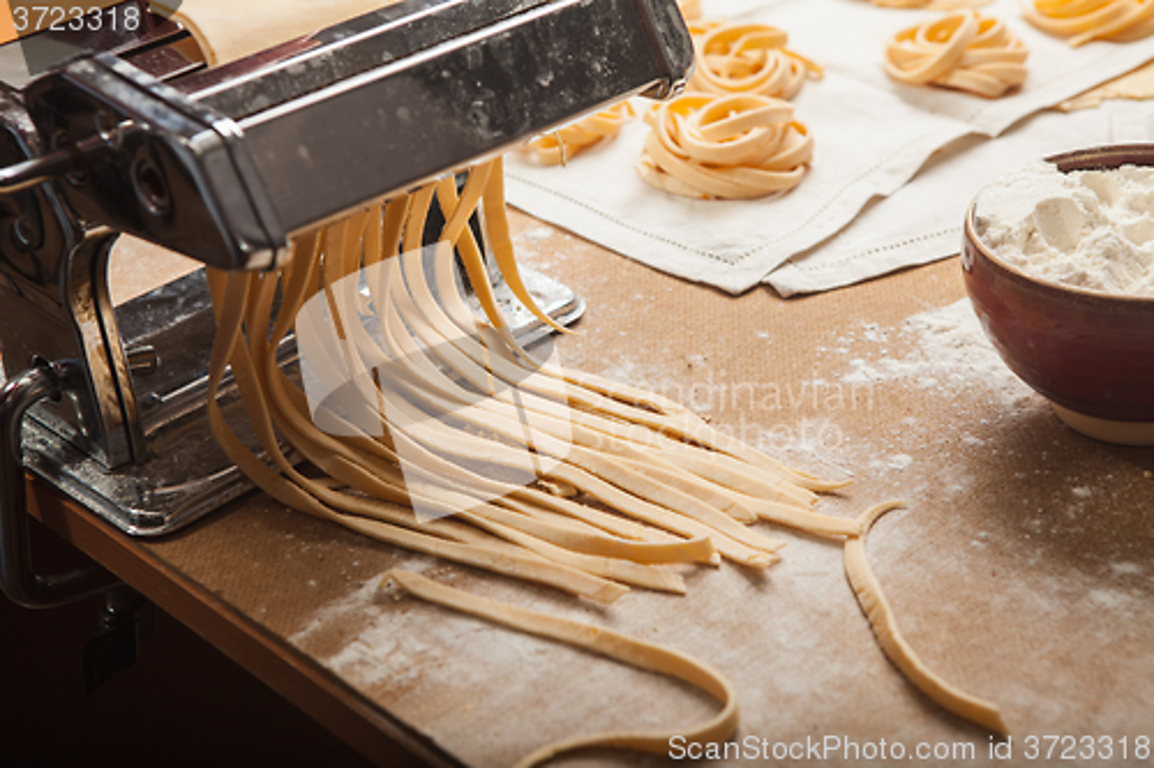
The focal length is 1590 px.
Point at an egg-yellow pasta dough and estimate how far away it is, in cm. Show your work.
Location: (725, 146)
Endpoints: (645, 148), (811, 146)
Size in pixels = sqrt((811 - 645)**2 + (148 - 146)**2) = 166 px
True size ~ 7.5 cm
Distance from the camera = focal length * true size / size in pixels = 1590 * 7.5 / 166 = 71.8 cm
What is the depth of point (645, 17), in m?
0.50
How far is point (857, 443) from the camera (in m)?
0.55
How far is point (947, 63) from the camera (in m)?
0.78
